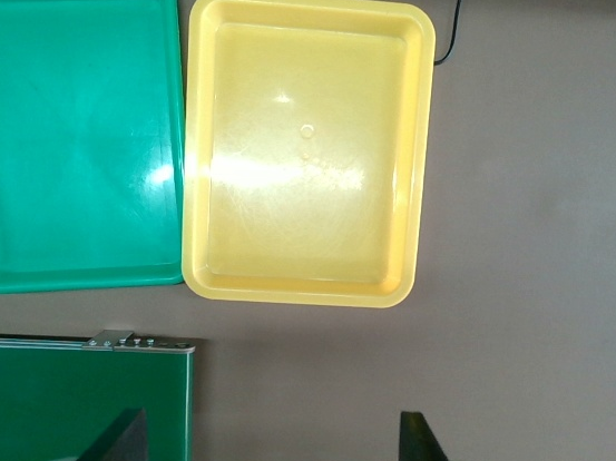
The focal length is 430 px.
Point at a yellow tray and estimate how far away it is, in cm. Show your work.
Position in the image: (309, 89)
Opposite edges: (186, 143), (425, 155)
Size in the image = √((425 − 186)² + (155 − 143)²) = 239 px
Physical size ≈ 26.5 cm
Depth = focal length × physical size ÷ size in the image = 430 × 26.5 ÷ 239 = 47.7 cm
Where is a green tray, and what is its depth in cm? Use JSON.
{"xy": [66, 111], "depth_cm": 48.2}
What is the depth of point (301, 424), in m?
0.54
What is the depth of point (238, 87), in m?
0.49
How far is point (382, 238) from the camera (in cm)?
51.6
